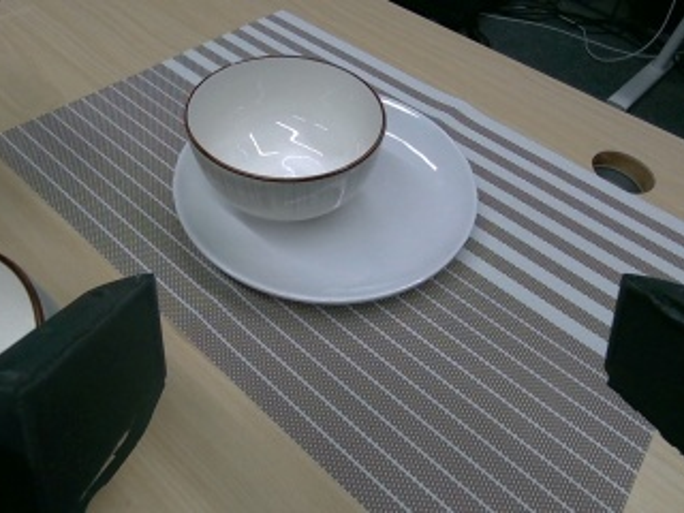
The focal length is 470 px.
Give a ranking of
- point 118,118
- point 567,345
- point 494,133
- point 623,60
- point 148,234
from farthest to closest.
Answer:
point 623,60 > point 494,133 > point 118,118 > point 148,234 > point 567,345

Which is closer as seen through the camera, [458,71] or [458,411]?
[458,411]

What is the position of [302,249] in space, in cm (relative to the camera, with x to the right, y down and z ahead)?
(-2.5, -0.5, 29.1)

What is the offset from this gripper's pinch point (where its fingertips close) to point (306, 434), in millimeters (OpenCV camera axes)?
(-27, 82, 117)

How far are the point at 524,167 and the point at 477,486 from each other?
0.241 metres

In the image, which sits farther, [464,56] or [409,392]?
[464,56]

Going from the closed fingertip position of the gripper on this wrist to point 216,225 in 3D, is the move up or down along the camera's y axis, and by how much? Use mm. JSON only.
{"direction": "up", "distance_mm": 26}

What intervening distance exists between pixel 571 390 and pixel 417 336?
0.290 ft

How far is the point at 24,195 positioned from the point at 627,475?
39.0 centimetres

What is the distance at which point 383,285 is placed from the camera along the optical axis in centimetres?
26.9

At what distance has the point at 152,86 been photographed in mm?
385

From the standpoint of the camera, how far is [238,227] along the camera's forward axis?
0.295 meters

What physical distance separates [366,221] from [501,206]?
0.103m

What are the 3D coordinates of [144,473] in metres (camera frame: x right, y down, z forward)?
(-0.091, 0.100, 0.214)

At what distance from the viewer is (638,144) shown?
0.396 m

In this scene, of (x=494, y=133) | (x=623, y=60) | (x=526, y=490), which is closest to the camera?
(x=526, y=490)

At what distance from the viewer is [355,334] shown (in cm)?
26.4

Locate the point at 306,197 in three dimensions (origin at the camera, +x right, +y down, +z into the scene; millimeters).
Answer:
(-20, -33, 258)

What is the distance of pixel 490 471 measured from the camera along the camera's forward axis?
225mm

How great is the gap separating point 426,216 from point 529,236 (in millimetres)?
74

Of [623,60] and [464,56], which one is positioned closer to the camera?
[464,56]

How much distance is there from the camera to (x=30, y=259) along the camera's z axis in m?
0.277

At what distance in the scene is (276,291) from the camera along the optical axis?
25.6 cm

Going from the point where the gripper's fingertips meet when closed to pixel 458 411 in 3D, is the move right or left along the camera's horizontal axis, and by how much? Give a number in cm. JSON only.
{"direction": "right", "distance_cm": 5.2}

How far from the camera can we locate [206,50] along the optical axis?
1.395 ft

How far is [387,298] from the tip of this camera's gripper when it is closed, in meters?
0.170

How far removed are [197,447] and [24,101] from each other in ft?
1.025
